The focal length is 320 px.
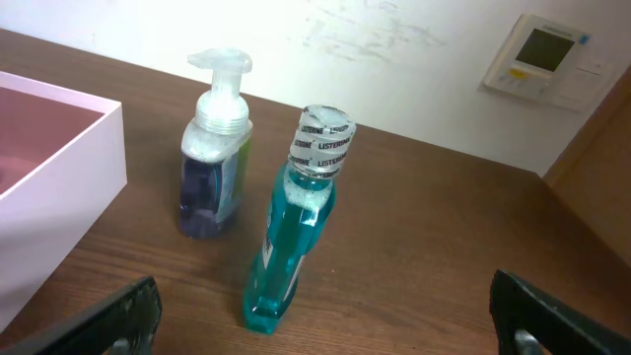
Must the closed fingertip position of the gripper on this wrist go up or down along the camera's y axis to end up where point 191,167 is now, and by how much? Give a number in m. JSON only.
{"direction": "up", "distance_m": 0.043}

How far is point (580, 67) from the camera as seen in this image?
56.7 cm

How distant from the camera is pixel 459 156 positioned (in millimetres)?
647

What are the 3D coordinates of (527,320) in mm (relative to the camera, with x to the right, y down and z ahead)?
(51, 34, 75)

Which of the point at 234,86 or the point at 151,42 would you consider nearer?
the point at 234,86

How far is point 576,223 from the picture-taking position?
0.552 m

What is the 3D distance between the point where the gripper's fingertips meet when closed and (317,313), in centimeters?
19.8

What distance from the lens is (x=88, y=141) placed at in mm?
243

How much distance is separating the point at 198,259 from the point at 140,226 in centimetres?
6.5

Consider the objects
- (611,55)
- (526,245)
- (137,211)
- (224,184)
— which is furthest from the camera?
(611,55)

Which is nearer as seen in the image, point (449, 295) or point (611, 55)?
point (449, 295)

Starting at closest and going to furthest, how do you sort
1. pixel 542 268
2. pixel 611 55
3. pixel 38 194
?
pixel 38 194 → pixel 542 268 → pixel 611 55

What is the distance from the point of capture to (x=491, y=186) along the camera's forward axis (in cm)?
57.7

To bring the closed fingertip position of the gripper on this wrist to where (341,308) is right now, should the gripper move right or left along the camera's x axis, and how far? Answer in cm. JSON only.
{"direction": "right", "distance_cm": 2.6}

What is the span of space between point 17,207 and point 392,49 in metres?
0.538

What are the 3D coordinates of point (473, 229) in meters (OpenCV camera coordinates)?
(0.226, 0.074, 0.447)

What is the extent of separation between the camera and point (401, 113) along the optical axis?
0.622 meters

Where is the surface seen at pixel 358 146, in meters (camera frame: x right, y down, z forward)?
(0.079, -0.053, 0.555)

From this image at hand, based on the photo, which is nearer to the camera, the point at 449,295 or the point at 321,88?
the point at 449,295

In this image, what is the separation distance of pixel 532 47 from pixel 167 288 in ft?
2.155

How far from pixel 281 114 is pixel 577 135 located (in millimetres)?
593

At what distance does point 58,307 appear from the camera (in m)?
0.222

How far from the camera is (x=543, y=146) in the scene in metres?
0.660

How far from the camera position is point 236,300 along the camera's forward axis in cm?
26.3

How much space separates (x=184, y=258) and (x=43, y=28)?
53.9cm

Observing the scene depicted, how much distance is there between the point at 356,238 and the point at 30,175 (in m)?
0.290

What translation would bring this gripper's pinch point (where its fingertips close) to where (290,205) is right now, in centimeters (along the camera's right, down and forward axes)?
(-1.2, -1.9, 8.1)
